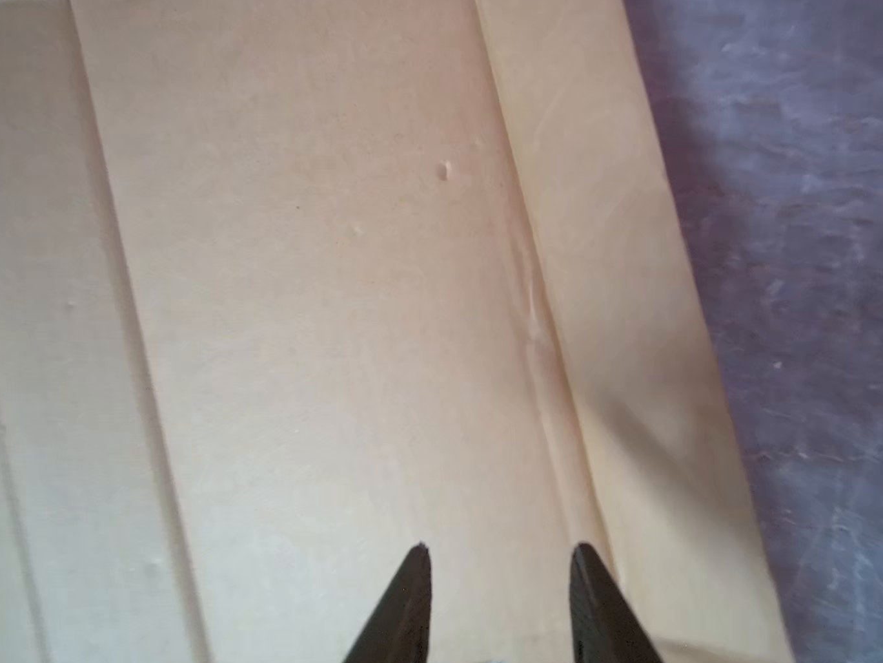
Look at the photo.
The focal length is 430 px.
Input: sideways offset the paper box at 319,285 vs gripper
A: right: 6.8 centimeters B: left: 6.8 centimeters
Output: B
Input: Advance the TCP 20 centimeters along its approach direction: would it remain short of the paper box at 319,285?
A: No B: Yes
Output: A
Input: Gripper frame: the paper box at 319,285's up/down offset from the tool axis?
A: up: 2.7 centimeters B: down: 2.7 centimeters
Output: A
